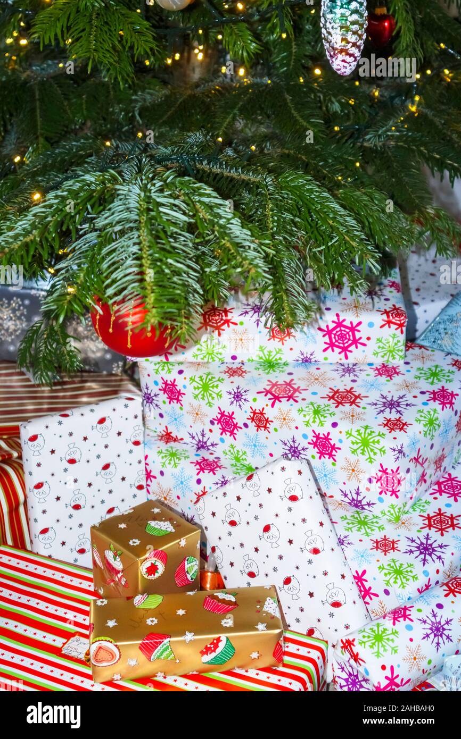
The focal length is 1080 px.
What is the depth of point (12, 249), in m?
0.81
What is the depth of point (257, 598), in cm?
110.5
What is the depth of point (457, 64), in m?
1.12
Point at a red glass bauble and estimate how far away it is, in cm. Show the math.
Location: (129, 332)
Edges: (91, 313), (169, 348)
Size in the image = sqrt((169 - 91)^2 + (348 - 313)^2) = 85 px
Real size: about 6.9 cm
Depth = focal length * real size / size in the image = 1080 * 6.9 / 85 = 87.7 cm
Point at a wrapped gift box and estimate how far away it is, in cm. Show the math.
Location: (318, 337)
Edges: (165, 354), (405, 317)
Size in the image = sqrt((405 - 165)^2 + (354 - 317)^2) = 243 px
Real size: about 26.6 cm
Depth = focal length * real size / size in the image = 1080 * 26.6 / 243 = 118.2 cm
